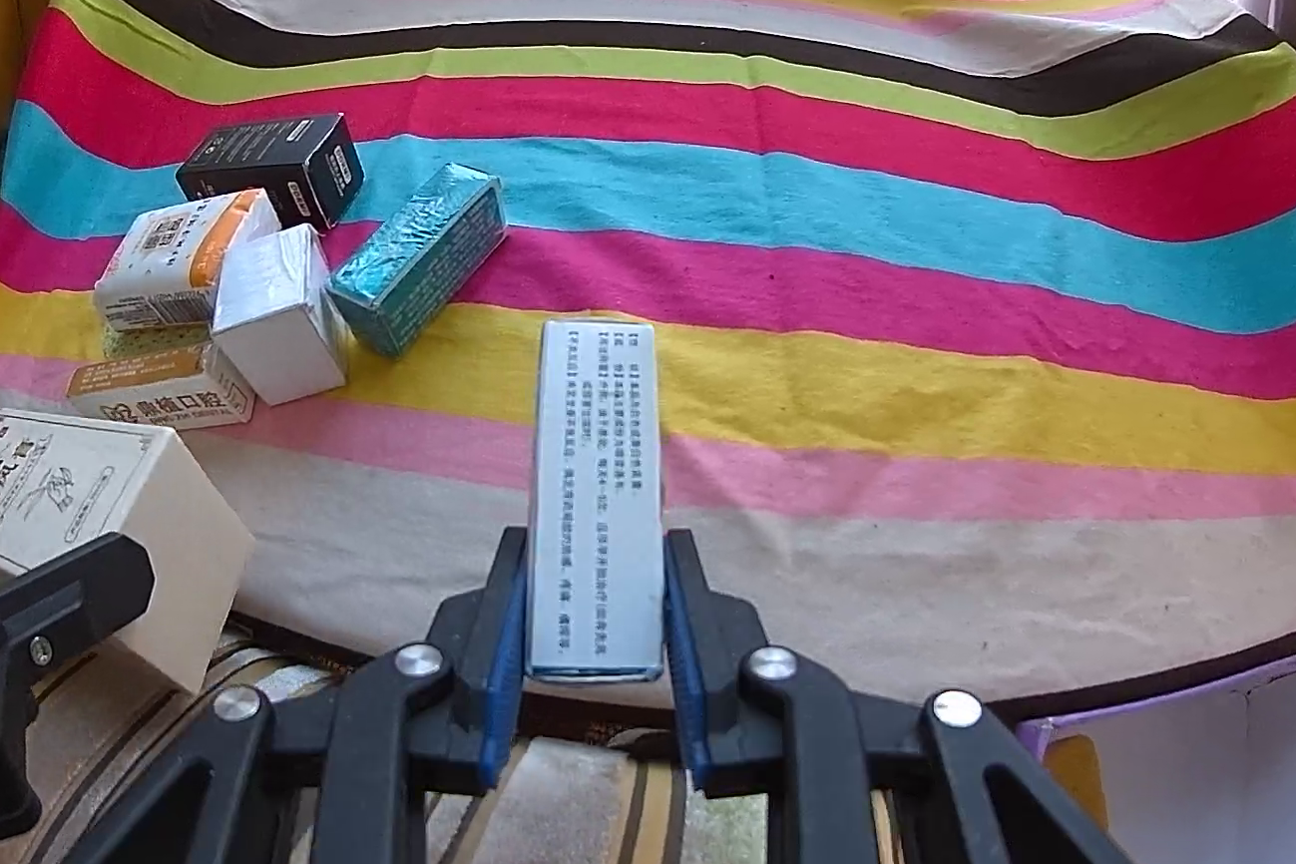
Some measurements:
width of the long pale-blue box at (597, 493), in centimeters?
Approximately 2.4 centimeters
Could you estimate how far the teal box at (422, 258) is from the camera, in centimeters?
Approximately 19.4 centimeters
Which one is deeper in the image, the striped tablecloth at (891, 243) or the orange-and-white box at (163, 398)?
The striped tablecloth
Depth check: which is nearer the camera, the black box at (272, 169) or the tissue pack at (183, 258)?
The tissue pack
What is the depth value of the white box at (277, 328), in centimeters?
Approximately 16.9 centimeters
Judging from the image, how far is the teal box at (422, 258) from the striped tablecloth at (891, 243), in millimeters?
Approximately 185 millimeters
